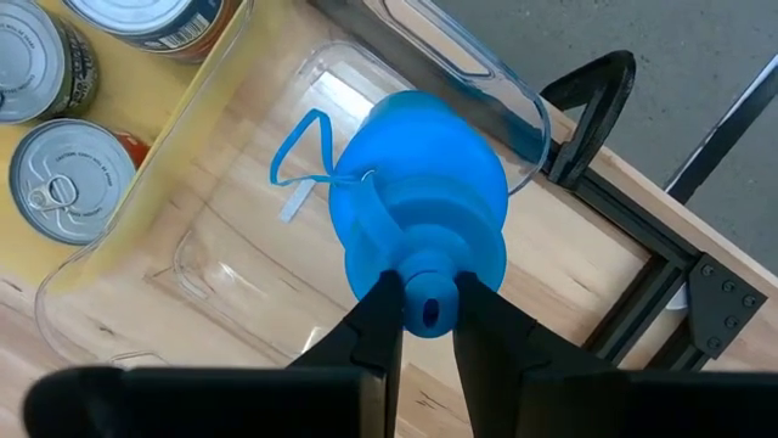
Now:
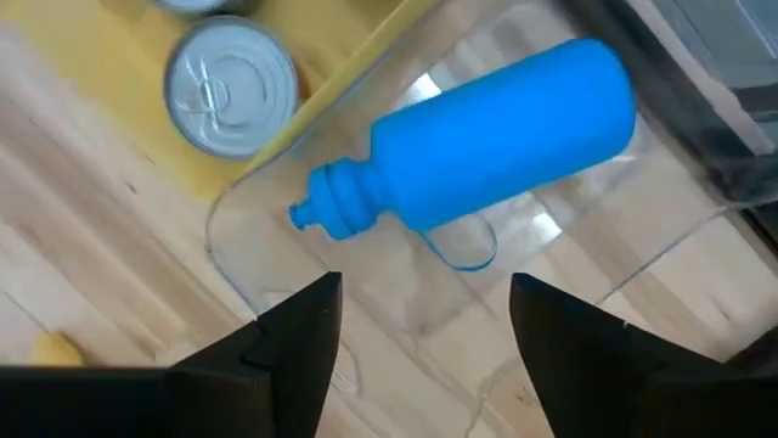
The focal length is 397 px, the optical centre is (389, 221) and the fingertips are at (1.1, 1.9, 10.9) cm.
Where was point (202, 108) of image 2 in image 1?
[53, 204]
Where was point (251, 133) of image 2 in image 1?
[104, 217]
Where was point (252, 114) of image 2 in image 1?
[102, 200]
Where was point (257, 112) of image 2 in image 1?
[106, 197]
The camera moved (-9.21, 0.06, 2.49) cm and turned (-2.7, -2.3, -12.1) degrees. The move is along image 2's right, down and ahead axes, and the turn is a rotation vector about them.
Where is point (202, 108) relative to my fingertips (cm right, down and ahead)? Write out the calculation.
In image 1: (53, 204)
Lens distortion: small
Without the rotation = (53, 204) rotated by (2.7, 2.3, 12.1) degrees = (90, 119)
Shift in x = 90 - 202 = -112 px
Pixels from centre = 90 - 389 = -299 px
Depth = (focal length * move right - pixels from centre * move ahead) / shift = (397 * (-9.21) - (-299) * 2.49) / (-112) = (-3656.37 - (-744.51)) / (-112) = -2911.86 / (-112) = 26.0 cm
Right of the camera = (x - centre x) * depth / focal length = (202 - 389) * 26.0 / 397 = -12.2 cm
Down from the camera = (y - centre y) * depth / focal length = (108 - 221) * 26.0 / 397 = -7.4 cm
Offset = (right, down, depth) - fingertips = (-12.2, -7.4, 26.0) - (1.1, 1.9, 10.9) = (-13.3, -9.3, 15.1) cm
Is that point where the fingertips would close? no
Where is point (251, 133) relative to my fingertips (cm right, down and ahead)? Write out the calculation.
In image 1: (104, 217)
Lens distortion: small
Without the rotation = (104, 217) rotated by (2.7, 2.3, 12.1) degrees = (135, 142)
Shift in x = 135 - 251 = -116 px
Pixels from centre = 135 - 389 = -254 px
Depth = (focal length * move right - pixels from centre * move ahead) / shift = (397 * (-9.21) - (-254) * 2.49) / (-116) = (-3656.37 - (-632.46)) / (-116) = -3023.91 / (-116) = 26.1 cm
Right of the camera = (x - centre x) * depth / focal length = (251 - 389) * 26.1 / 397 = -9.1 cm
Down from the camera = (y - centre y) * depth / focal length = (133 - 221) * 26.1 / 397 = -5.8 cm
Offset = (right, down, depth) - fingertips = (-9.1, -5.8, 26.1) - (1.1, 1.9, 10.9) = (-10.2, -7.7, 15.2) cm
Is that point where the fingertips would close? no
